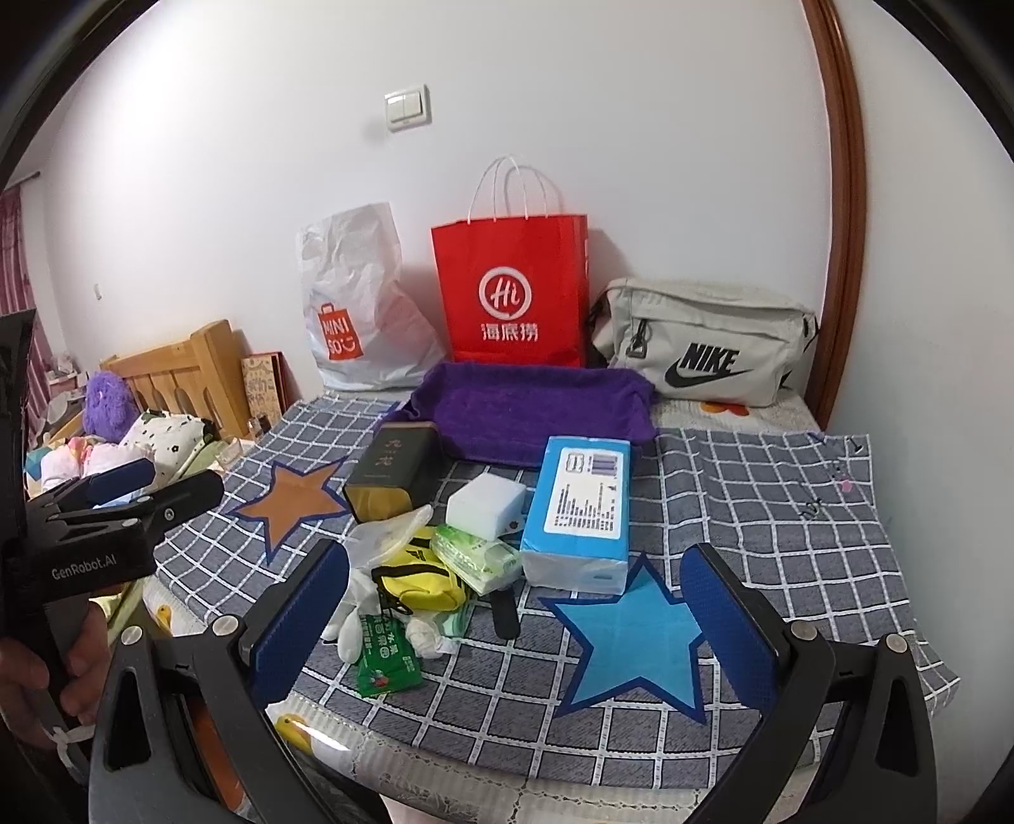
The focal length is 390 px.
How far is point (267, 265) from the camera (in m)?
0.766
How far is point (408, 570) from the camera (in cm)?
30.3
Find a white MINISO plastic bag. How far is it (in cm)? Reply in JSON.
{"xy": [371, 338], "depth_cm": 58.8}
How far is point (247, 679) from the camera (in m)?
0.053
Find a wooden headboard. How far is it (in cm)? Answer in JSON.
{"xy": [195, 376], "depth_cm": 91.0}
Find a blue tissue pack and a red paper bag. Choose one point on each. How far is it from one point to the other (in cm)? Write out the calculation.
Blue tissue pack: pixel (575, 542), depth ≈ 30.5 cm
Red paper bag: pixel (512, 276), depth ≈ 56.5 cm
Difference across the image ≈ 33.1 cm
Depth difference = 56.5 − 30.5 = 26.0 cm
Total distance = √(difference across the image² + depth difference²) = √(33.1² + 26.0²) = 42.1 cm
